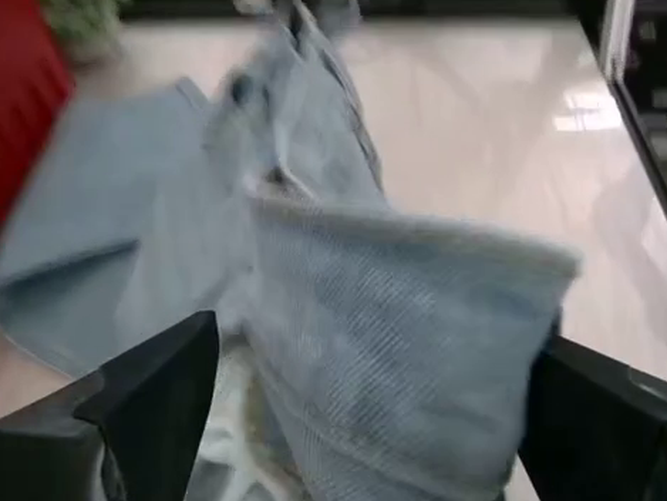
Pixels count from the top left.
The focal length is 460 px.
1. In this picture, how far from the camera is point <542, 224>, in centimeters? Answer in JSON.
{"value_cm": 44}
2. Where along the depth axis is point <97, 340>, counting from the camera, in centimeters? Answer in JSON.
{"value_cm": 36}
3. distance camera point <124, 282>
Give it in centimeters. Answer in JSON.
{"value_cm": 38}
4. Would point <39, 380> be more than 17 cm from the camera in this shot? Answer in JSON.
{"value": true}
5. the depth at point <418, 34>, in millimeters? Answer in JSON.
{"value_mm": 609}
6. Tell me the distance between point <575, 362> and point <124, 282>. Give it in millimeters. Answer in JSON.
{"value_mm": 375}
